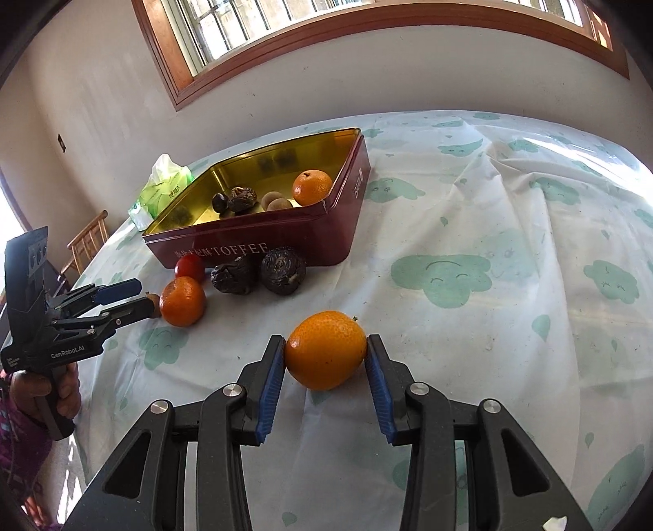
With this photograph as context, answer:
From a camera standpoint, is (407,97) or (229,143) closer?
(407,97)

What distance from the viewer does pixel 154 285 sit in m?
0.244

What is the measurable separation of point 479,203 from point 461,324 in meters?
0.119

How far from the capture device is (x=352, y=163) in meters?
0.198

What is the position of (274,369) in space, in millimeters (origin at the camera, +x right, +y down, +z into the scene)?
(-19, 35, 90)

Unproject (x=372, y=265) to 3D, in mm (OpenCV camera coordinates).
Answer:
(32, -8, 168)

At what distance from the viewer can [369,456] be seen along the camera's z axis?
9.2cm

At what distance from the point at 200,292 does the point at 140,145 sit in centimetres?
129.0

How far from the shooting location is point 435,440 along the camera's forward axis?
51 millimetres

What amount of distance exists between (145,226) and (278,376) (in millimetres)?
459

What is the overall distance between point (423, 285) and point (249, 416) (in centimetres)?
12.3

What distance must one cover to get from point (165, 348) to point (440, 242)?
0.762 ft

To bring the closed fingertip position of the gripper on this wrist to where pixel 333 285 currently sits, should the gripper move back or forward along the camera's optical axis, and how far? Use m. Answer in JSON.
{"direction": "forward", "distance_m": 0.038}

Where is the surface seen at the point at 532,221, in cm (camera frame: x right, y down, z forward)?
(16.2, -4.3, 14.3)

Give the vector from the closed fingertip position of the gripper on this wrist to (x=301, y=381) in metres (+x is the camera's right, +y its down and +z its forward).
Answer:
(-0.012, 0.012, -0.020)

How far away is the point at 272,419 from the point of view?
0.078m

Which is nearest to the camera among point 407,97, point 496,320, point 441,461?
point 441,461

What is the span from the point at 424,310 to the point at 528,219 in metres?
0.121

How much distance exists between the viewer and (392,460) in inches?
3.45

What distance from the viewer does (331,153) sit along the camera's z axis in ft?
0.944

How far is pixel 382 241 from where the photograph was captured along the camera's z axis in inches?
7.15

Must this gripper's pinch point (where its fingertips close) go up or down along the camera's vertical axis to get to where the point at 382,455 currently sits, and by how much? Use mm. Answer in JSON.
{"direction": "down", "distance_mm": 44}

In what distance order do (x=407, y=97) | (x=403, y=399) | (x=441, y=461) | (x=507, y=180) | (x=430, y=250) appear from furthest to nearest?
(x=407, y=97) > (x=507, y=180) > (x=430, y=250) > (x=403, y=399) > (x=441, y=461)

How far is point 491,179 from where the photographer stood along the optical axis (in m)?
0.184

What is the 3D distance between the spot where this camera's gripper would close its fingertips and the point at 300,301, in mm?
46

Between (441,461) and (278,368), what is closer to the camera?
(441,461)

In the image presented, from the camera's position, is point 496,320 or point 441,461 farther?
point 496,320
